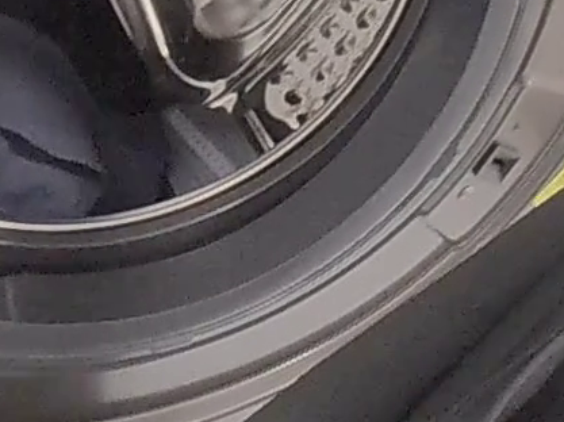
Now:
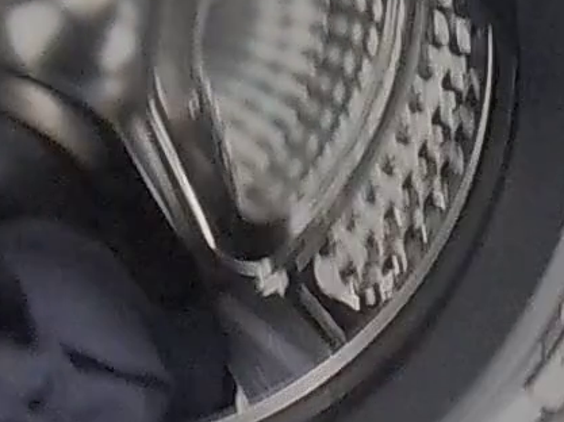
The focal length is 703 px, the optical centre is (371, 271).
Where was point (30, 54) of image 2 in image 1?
out of view
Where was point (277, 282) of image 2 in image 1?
[227, 98]
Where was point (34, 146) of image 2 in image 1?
out of view
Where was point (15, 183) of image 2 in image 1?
out of view
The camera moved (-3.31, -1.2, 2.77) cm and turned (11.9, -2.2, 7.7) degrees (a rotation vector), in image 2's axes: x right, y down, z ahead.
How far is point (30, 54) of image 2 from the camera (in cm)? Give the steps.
Same point in image 1: out of view, so can't triangulate
Estimated depth ≈ 39.7 cm
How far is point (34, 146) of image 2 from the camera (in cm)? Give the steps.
Same point in image 1: out of view, so can't triangulate
Estimated depth ≈ 43.0 cm
